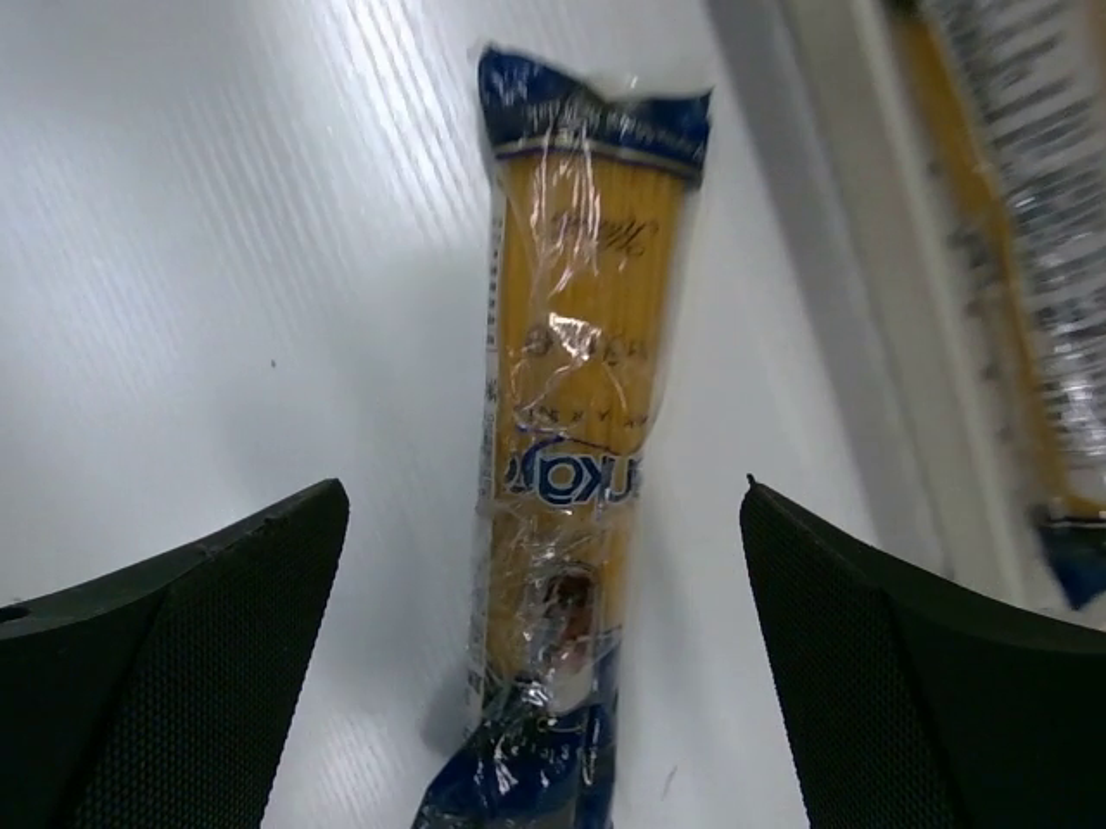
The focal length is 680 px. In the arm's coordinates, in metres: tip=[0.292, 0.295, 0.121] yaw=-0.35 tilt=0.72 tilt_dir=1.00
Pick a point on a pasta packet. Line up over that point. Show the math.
Pasta packet: pixel (597, 168)
Spot straight below the gripper: (511, 432)
Gap right in the image ≈ 0.026 m
Gap up in the image ≈ 0.081 m
Image right, in the arm's axes = (cos(yaw), sin(yaw)) = (cos(-0.35), sin(-0.35)) = (0.939, -0.343)
Image up, in the arm's axes = (-sin(yaw), cos(yaw)) = (0.343, 0.939)
Move = gap right × image right + gap up × image up = 0.026 × (0.939, -0.343) + 0.081 × (0.343, 0.939) = (0.052, 0.067) m
Goal = tip + move = (0.292, 0.295) + (0.052, 0.067) = (0.344, 0.362) m
Distance to move = √(0.052² + 0.067²) = 0.085 m
Lined up to begin with (within 0.02 m)? 0.085 ≥ 0.02, so no
